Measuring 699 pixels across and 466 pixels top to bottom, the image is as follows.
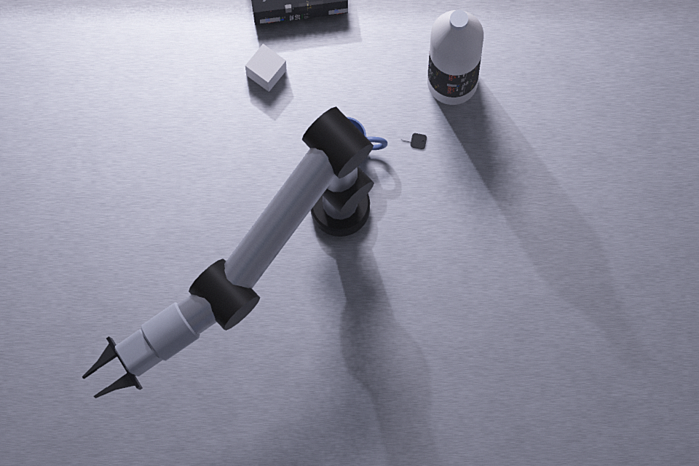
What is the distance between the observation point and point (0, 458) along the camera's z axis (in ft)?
15.548

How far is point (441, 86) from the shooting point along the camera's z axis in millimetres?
4833

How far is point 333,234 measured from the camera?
483.6cm

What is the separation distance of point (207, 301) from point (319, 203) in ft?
1.355

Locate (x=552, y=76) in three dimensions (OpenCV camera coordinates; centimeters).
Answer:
(35.2, -27.2, 492.4)

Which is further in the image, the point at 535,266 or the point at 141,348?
the point at 535,266

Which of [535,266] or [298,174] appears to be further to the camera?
[535,266]

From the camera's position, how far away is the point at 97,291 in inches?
189.70

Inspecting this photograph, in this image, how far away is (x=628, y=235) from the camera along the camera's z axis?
4.845 metres

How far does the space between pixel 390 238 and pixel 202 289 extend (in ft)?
1.568

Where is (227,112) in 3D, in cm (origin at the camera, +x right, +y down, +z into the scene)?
(-21.1, -20.8, 490.6)

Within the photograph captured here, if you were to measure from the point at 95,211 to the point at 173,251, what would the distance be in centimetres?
15.2

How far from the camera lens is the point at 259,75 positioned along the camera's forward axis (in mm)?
4872

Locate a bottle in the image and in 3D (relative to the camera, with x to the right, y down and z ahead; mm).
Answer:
(454,57), at (174, -290, 4682)

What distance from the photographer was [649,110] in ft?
16.099

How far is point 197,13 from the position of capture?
495.7 centimetres

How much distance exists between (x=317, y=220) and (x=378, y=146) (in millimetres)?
169
